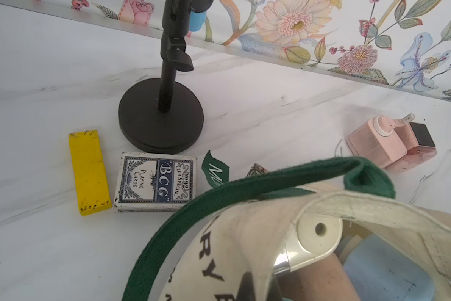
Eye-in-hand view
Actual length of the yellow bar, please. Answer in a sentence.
It comes to about 0.092 m.
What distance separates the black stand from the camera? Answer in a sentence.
That's 0.337 m.
